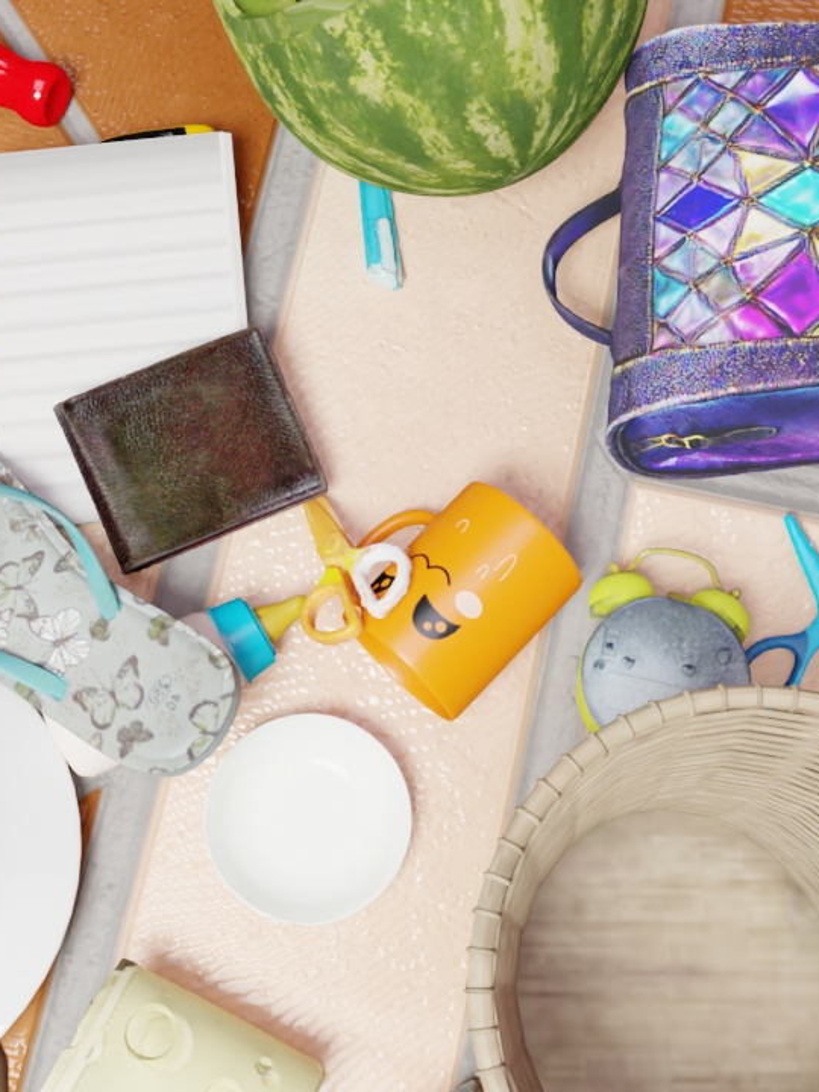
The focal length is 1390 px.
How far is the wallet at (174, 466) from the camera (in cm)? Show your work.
Edges: (89, 492), (296, 407)
Physical span: about 11.9 cm
Span in pixels = sqrt((296 - 89)^2 + (492 - 407)^2) = 224 px
Depth = focal length * physical span / span in pixels = 1390 * 11.9 / 224 = 73.8 cm
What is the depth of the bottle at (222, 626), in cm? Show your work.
Edges: (60, 750), (305, 594)
Physical span: about 14.9 cm
Span in pixels = sqrt((305 - 60)^2 + (750 - 594)^2) = 290 px
Depth = focal length * physical span / span in pixels = 1390 * 14.9 / 290 = 71.4 cm
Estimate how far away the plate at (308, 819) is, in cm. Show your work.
Edges: (308, 712), (308, 926)
Physical span: about 10.8 cm
Span in pixels = 926 - 712 = 214 px
Depth = focal length * physical span / span in pixels = 1390 * 10.8 / 214 = 70.1 cm
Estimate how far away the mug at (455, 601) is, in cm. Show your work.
Edges: (524, 507), (377, 662)
Physical span: about 11.0 cm
Span in pixels = sqrt((524 - 377)^2 + (662 - 507)^2) = 214 px
Depth = focal length * physical span / span in pixels = 1390 * 11.0 / 214 = 71.4 cm
